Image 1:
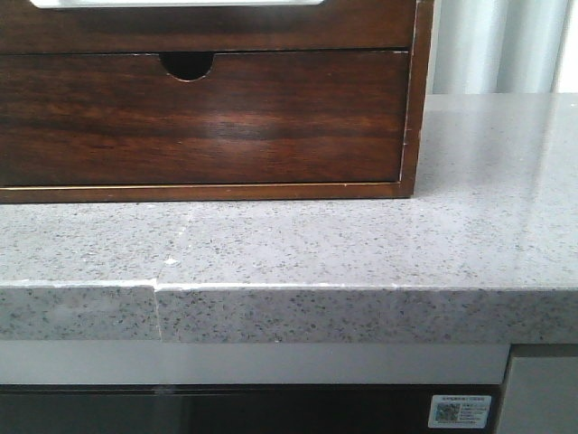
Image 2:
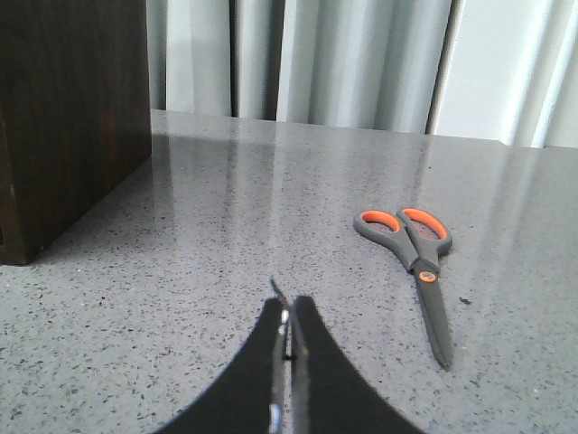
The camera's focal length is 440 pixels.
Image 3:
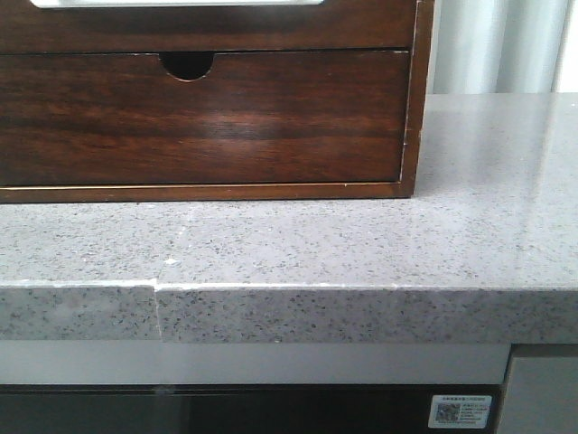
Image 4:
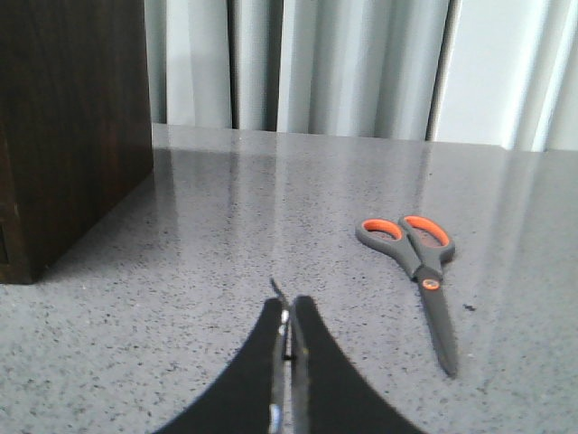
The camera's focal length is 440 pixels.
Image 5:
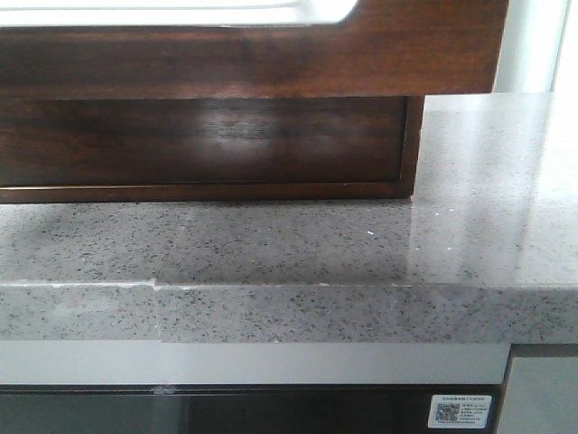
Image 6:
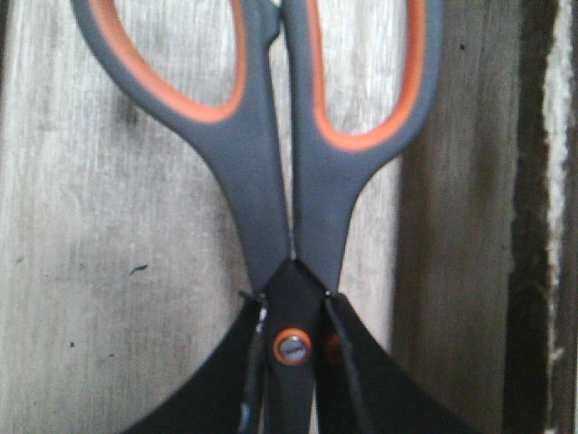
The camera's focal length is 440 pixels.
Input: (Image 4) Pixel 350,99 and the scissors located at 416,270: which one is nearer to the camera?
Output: the scissors located at 416,270
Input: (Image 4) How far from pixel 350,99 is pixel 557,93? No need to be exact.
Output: about 31 cm
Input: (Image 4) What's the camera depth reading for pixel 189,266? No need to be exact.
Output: about 33 cm
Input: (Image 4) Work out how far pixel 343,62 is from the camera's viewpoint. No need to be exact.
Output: about 71 cm
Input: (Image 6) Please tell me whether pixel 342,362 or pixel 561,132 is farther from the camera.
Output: pixel 561,132
